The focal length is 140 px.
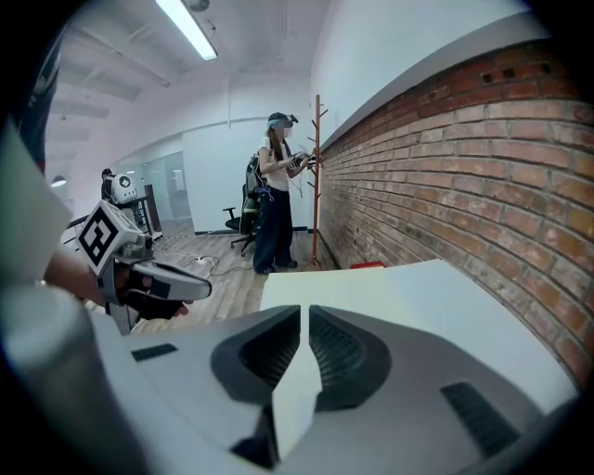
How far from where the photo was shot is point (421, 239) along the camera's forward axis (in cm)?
48.2

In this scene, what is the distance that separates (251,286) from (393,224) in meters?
1.39

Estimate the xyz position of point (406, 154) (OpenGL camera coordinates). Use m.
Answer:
(0.502, 0.386, -0.516)

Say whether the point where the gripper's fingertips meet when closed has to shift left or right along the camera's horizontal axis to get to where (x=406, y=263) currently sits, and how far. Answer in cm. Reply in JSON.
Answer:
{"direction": "right", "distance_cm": 51.6}

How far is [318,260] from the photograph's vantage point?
1.90 m

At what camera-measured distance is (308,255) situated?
201.7cm

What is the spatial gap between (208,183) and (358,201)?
8.933ft

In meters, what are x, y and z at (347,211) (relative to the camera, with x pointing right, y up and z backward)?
(0.456, 0.236, -1.307)

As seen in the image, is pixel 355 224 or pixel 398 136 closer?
pixel 398 136

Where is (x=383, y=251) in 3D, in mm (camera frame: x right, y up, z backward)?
(497, -99, -760)

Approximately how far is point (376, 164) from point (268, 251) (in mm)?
1277

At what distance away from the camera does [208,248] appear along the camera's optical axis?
2094 millimetres

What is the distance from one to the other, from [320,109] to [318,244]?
6.504 ft

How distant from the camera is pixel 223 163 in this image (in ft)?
7.43

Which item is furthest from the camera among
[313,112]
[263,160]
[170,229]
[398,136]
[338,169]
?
[170,229]

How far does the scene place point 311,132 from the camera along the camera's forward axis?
2131mm

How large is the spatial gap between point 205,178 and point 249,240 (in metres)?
1.58

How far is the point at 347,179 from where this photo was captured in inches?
49.34

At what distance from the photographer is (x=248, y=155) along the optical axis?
2272 millimetres

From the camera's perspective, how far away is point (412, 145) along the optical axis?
463 millimetres

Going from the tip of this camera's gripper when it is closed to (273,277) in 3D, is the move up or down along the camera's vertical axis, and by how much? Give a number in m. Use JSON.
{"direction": "down", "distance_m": 0.032}

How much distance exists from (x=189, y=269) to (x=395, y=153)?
7.700 ft

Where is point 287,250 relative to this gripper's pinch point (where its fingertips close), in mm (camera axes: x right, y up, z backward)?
(-156, -139, -1582)

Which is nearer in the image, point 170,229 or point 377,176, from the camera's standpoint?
point 377,176

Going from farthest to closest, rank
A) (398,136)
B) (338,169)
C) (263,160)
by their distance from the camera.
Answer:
(338,169)
(263,160)
(398,136)

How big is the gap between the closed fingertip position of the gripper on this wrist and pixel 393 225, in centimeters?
75.9

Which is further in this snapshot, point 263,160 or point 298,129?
point 298,129
